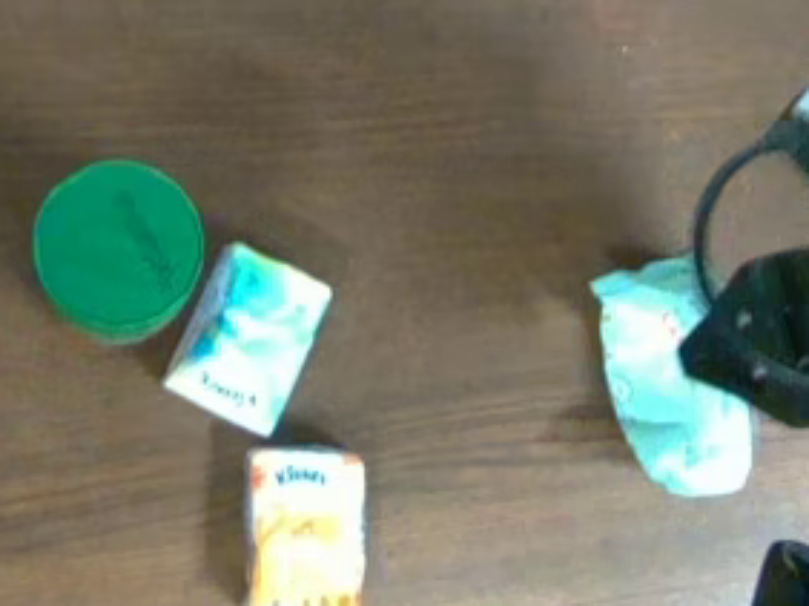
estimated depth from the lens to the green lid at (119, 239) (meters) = 0.36
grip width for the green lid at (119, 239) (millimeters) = 64
